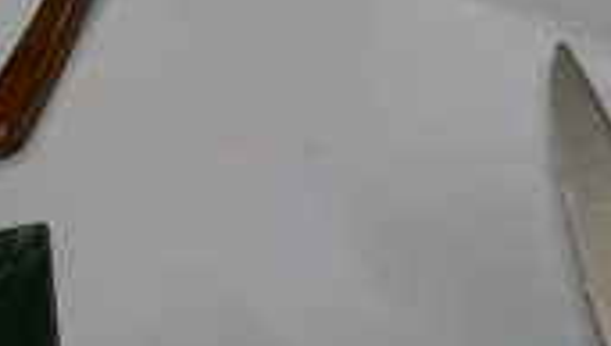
Q1. Give me the depth of point (180, 80). (in millimetres)
A1. 214 mm

Q2. How far into the scene is point (530, 197), counting from the camera, in millimetres?
A2. 167 mm

Q3. From this vantage point, how far off is point (187, 290), in millimetres?
A3. 167 mm

Q4. Estimate the camera's range to point (169, 247). (in millimetres)
A4. 176 mm

Q5. Who's farther from the camera here, point (1, 26) or point (205, 301)?
A5. point (1, 26)

Q6. Work out how far point (205, 301) is from point (169, 247). (in millimetres)
A6. 18 mm

Q7. So how far is point (187, 290) from point (530, 197), in millimetres?
A7. 76 mm

